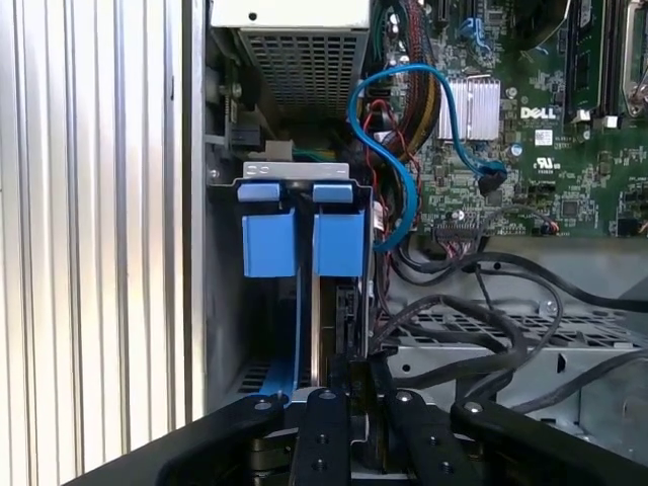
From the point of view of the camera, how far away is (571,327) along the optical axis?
27.4 cm

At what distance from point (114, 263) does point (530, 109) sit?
0.344m

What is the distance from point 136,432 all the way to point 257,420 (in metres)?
0.290

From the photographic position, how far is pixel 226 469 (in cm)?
9.5

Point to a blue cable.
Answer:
(410,195)

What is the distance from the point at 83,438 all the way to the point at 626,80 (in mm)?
510

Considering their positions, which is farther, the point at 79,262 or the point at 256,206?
the point at 79,262

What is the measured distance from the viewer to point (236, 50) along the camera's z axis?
173mm

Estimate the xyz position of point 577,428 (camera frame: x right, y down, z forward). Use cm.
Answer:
(14.4, 10.2, 22.5)

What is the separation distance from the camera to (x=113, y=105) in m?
0.318

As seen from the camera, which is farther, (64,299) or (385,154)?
(64,299)

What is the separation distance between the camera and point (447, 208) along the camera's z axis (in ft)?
0.987

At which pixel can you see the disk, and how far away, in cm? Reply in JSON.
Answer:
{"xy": [340, 238], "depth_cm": 16.7}

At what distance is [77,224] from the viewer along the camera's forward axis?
32.0cm

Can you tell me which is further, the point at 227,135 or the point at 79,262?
the point at 79,262

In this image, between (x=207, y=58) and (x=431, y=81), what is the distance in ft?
0.433

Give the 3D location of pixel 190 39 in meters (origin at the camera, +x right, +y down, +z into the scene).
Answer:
(-0.050, -0.079, 0.151)

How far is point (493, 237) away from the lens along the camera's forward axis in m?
0.311

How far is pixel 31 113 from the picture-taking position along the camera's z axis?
0.316 m
